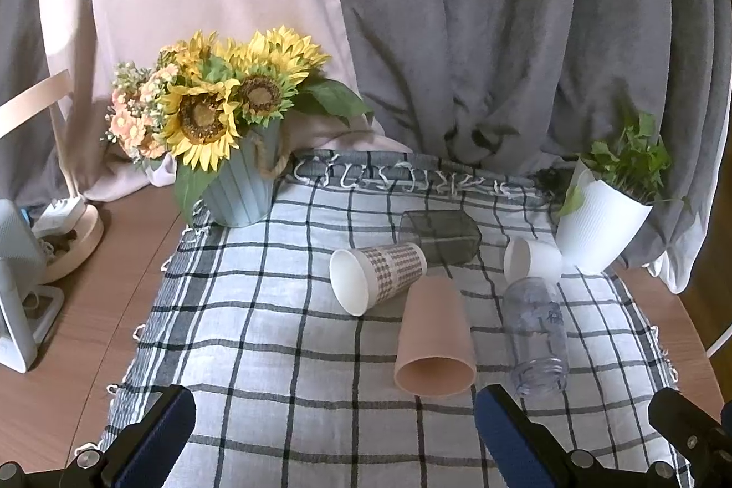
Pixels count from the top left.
How big is the pink cup @ (x=432, y=305) along its longest side in cm?
Roughly 12.0 cm
Figure out whether the pink cup @ (x=432, y=305) or the blue flower pot @ (x=238, y=198) is nearer the camera.
The pink cup
So how far is the white plant pot @ (x=595, y=233) from the pink cup @ (x=432, y=305) in cm?
Roughly 30.9 cm
